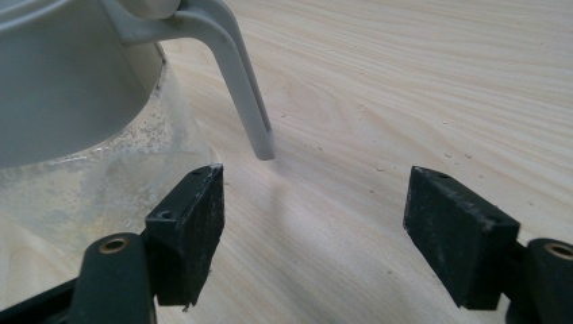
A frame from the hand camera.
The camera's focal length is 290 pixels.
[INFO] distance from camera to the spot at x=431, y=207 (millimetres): 84
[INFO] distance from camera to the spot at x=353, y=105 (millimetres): 189
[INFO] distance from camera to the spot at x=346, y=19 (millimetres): 269
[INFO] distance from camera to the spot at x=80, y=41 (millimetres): 73
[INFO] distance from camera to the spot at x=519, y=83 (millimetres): 185
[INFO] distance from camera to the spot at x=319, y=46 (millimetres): 243
